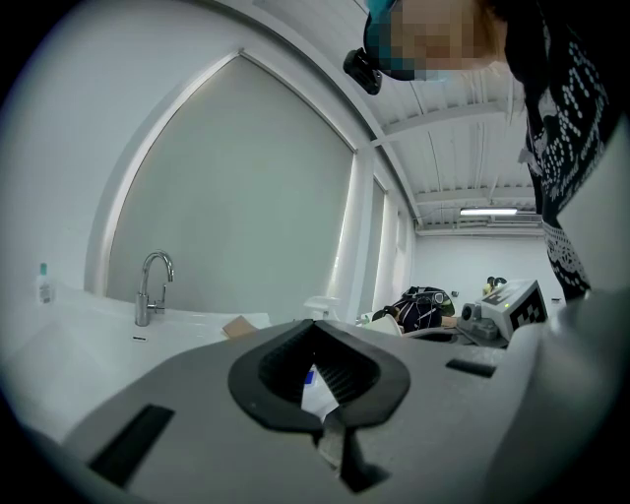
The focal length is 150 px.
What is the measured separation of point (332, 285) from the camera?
145.1 centimetres

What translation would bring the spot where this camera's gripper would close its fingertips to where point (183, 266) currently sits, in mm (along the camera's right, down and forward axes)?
(-665, 35, 482)

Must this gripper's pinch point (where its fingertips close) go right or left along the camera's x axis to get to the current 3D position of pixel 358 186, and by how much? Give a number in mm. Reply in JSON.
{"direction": "right", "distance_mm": 502}

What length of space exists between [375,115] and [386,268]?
223.5 centimetres

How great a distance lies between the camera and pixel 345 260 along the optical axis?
1.475 m

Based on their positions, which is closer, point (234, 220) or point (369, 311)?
point (234, 220)

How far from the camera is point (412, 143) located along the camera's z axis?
176.4cm

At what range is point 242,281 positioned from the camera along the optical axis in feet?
2.714

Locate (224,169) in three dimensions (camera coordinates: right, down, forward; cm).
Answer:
(-52.7, -45.9, 72.3)

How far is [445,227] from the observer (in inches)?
126.89

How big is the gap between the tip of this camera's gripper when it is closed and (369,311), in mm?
2325

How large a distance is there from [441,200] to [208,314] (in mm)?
3929

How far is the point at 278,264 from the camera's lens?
1015 millimetres

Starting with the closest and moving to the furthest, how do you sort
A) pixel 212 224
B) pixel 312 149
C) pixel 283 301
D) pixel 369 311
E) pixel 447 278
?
pixel 212 224, pixel 283 301, pixel 312 149, pixel 369 311, pixel 447 278

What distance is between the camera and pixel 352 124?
1437 mm

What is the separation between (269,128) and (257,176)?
0.434m

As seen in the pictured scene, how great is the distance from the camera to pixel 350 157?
1.749m

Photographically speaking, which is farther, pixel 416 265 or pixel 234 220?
pixel 416 265

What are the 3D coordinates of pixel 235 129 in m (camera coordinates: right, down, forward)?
(-0.514, -0.769, 0.732)

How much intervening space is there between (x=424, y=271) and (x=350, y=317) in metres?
3.251

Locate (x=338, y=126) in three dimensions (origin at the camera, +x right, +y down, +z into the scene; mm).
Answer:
(273, -1487, 1491)

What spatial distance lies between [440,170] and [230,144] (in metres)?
3.228

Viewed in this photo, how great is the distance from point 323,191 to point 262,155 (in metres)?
0.646

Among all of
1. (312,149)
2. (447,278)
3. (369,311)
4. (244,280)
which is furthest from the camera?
(447,278)

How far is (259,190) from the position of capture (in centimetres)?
89.4

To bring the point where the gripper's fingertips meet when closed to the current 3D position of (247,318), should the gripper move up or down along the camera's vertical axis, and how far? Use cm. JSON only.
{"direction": "down", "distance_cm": 26.8}

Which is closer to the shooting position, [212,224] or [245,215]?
[212,224]
